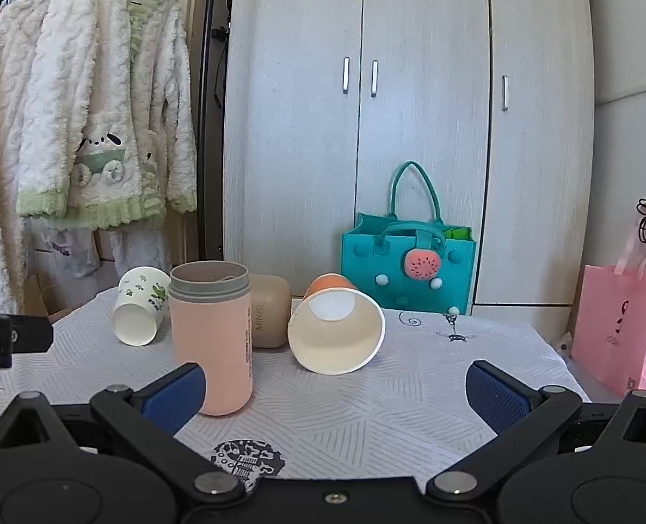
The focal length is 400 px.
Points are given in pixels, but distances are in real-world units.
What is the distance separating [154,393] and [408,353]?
0.341 metres

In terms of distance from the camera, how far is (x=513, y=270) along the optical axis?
1.029 metres

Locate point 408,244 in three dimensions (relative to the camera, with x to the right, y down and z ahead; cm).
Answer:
(17.6, -3.5, 81.9)

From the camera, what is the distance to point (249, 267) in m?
1.060

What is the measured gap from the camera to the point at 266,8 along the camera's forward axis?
89.2cm

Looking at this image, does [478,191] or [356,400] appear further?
[478,191]

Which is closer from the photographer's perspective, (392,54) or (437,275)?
(437,275)

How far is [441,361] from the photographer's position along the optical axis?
390 mm

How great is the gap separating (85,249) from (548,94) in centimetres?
146.3

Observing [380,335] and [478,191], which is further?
[478,191]

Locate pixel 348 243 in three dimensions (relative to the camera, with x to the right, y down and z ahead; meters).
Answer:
(0.053, -0.037, 0.835)

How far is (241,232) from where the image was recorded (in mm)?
1039

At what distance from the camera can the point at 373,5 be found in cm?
88.0

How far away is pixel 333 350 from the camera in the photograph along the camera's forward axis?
0.367 metres

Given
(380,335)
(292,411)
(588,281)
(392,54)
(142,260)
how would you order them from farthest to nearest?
(142,260) > (392,54) > (588,281) > (380,335) > (292,411)

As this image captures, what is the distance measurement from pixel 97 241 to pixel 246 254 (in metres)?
0.594

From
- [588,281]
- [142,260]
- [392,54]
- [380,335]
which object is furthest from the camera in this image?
[142,260]

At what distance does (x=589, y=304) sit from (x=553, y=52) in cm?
68.5

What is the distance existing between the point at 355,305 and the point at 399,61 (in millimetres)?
793

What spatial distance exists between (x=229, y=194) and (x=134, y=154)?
12.31 inches

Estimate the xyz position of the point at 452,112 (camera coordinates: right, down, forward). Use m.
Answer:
(0.324, -0.380, 0.938)

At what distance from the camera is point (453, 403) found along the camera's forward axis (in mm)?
317

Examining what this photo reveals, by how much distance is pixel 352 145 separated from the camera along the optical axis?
0.973 m
